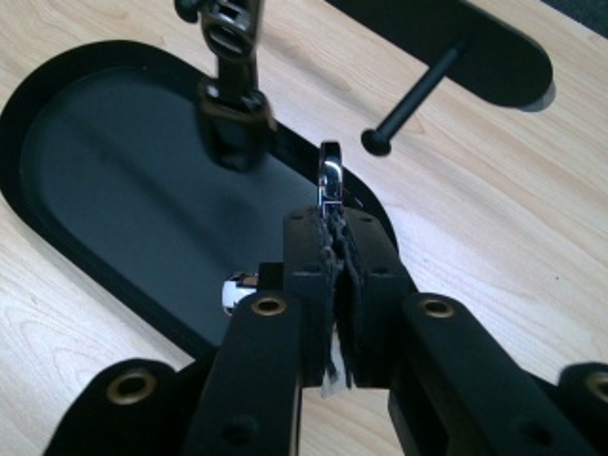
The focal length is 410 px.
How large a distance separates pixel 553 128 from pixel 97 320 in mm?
369

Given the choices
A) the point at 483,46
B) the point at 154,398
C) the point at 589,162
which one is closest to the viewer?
the point at 154,398

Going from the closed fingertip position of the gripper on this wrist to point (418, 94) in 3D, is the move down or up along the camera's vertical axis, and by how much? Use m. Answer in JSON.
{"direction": "up", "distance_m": 0.041}

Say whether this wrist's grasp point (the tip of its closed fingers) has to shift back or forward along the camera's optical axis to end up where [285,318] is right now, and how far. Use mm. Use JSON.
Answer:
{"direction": "back", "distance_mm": 44}

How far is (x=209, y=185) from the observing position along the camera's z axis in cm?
29.8

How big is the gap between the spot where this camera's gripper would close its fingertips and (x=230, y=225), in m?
0.188

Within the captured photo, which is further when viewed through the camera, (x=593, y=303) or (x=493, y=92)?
(x=593, y=303)

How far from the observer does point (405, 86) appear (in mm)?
333

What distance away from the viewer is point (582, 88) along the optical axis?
343 millimetres

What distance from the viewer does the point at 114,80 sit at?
316 millimetres

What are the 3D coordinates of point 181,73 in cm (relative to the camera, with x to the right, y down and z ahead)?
(-9.4, -11.8, 31.2)

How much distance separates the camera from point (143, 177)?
0.973 feet

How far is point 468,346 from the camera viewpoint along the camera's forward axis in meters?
0.063

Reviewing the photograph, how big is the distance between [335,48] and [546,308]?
25.4 cm

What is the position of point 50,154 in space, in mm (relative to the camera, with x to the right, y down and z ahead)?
(-187, -54, 298)

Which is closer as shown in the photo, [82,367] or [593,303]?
[82,367]

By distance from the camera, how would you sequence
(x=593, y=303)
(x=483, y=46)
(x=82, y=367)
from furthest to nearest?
(x=593, y=303) > (x=82, y=367) > (x=483, y=46)

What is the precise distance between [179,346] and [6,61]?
263mm

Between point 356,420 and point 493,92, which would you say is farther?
point 356,420

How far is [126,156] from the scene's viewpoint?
0.985ft

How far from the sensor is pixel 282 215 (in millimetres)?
296

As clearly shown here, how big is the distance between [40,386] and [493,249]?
0.319 m

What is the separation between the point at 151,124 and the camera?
0.308 m

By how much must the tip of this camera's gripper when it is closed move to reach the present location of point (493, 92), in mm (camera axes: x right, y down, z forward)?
(48, -45, 6)

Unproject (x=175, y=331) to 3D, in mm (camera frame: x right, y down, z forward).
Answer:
(-84, 68, 269)

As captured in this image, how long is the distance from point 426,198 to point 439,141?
0.161 feet

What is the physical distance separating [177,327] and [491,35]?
0.240 meters
